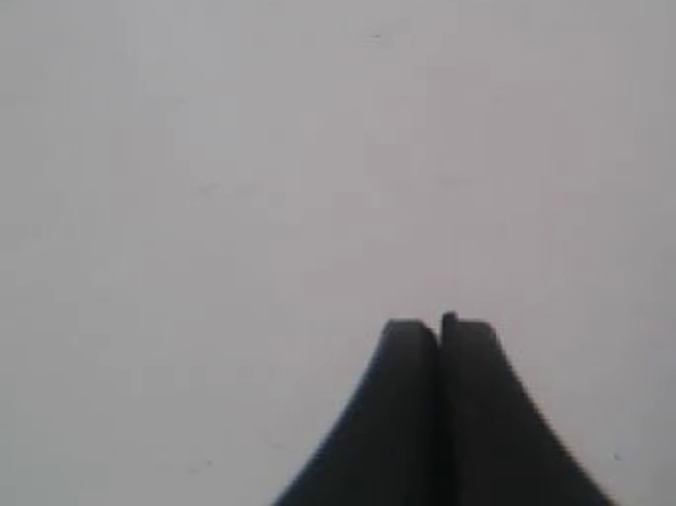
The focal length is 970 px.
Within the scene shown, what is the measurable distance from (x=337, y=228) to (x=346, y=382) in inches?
1.81

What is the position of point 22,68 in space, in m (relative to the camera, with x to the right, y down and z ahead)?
(-0.105, -0.062, 0.332)

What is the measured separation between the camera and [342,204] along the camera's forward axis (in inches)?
10.75

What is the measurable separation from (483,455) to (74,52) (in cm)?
27.9

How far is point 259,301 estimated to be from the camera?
0.260 metres

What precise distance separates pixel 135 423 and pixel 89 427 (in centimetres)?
1.1

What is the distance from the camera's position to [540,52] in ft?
0.963

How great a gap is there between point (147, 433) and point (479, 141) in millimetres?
118

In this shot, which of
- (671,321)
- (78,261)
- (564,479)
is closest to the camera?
(564,479)

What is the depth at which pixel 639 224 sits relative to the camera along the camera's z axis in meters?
0.251

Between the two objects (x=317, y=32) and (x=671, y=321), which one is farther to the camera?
(x=317, y=32)

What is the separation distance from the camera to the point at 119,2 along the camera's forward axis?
345mm

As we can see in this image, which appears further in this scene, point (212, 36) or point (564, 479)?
point (212, 36)

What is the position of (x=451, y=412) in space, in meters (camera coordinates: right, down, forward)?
(0.011, 0.015, 0.095)

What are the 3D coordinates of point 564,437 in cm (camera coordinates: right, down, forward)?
(5.1, 4.2, 22.4)

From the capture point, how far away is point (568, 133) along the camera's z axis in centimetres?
27.3

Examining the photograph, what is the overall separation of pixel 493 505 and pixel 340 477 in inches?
0.51

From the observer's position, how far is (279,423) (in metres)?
0.240

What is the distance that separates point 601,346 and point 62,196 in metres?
0.161

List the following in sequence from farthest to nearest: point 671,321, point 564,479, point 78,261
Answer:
point 78,261, point 671,321, point 564,479

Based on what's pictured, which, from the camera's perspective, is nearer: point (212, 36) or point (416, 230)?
point (416, 230)

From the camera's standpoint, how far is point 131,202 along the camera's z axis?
0.945ft

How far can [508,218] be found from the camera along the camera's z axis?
260 mm
